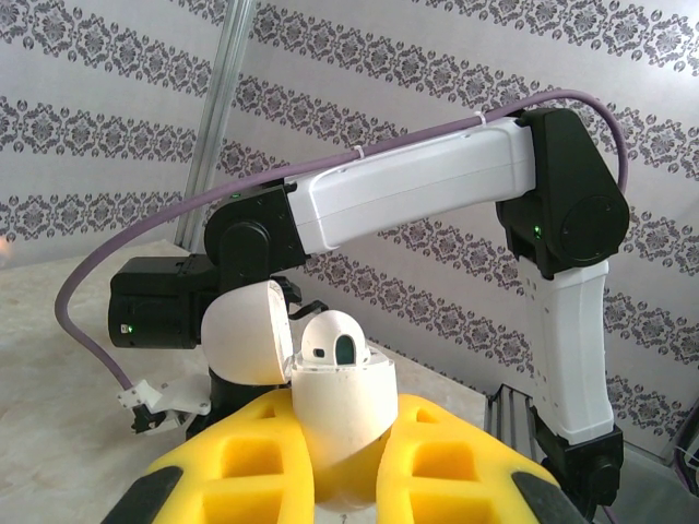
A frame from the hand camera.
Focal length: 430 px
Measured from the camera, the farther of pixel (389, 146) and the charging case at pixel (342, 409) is pixel (389, 146).
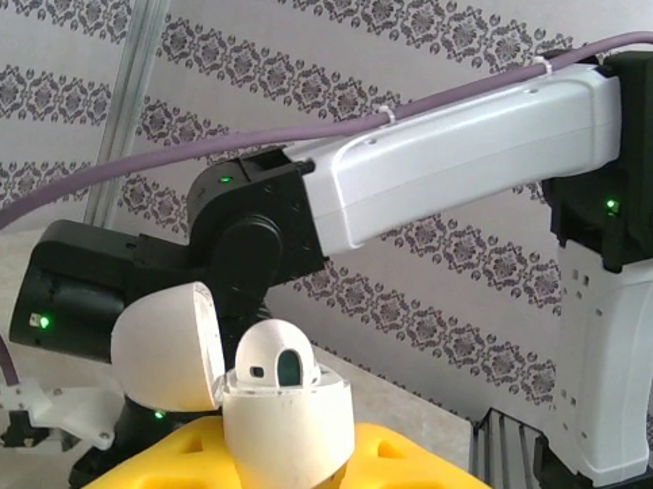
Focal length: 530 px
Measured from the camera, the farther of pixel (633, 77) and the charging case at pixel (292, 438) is pixel (633, 77).
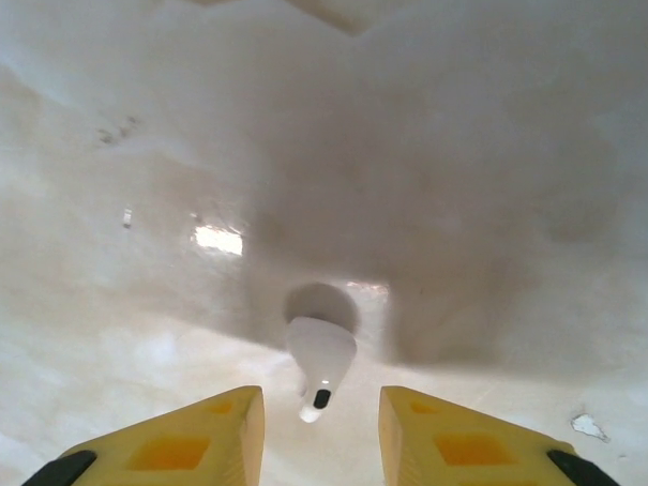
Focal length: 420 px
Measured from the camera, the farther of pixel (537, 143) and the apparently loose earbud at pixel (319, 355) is the apparently loose earbud at pixel (319, 355).
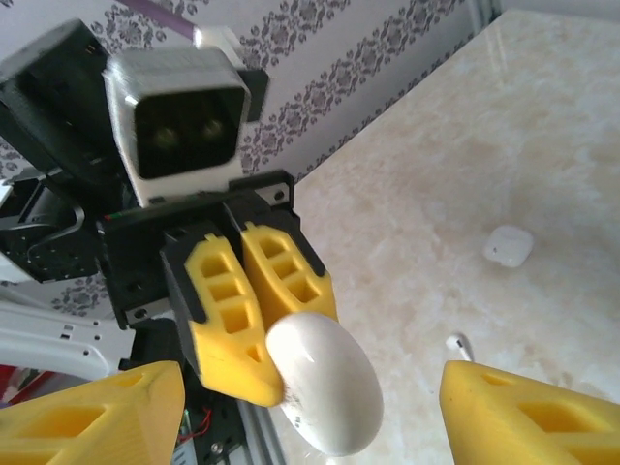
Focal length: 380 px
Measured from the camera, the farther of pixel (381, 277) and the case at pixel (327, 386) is pixel (381, 277).
